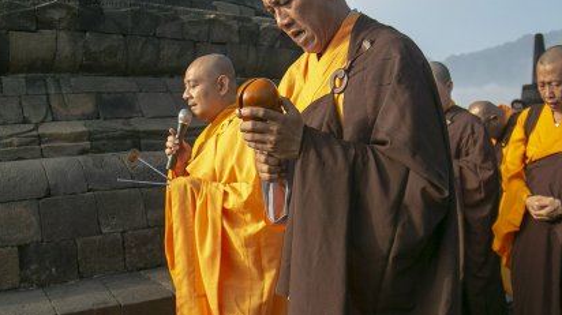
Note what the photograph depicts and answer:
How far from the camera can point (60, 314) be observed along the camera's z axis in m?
3.35

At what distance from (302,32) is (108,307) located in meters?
2.44

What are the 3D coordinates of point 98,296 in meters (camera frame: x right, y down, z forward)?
(-1.27, 0.97, 3.60)

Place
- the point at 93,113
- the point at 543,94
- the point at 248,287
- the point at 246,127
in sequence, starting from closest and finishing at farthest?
the point at 246,127 < the point at 248,287 < the point at 543,94 < the point at 93,113

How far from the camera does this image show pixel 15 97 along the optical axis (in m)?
4.95

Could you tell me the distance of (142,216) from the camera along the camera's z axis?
430 centimetres

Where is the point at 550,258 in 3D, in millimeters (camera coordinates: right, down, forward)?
(1817, 678, 3427)

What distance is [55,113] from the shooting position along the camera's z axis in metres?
4.97

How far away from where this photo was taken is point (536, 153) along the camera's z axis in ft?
12.1

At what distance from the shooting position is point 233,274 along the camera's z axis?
286 centimetres

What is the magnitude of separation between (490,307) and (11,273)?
12.6 feet

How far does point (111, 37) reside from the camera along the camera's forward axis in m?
5.55

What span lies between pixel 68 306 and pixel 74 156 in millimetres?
1552

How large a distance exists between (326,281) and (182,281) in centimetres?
143

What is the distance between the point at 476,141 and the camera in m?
4.33

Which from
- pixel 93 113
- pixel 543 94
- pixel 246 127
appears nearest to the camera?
pixel 246 127

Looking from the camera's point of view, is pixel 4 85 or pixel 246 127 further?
pixel 4 85

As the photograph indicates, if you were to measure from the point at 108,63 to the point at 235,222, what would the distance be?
350cm

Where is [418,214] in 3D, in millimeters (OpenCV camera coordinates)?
(441, 183, 1633)

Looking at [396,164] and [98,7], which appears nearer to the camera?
[396,164]

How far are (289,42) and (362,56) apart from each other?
503 cm

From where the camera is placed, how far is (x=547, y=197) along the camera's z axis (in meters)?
3.41
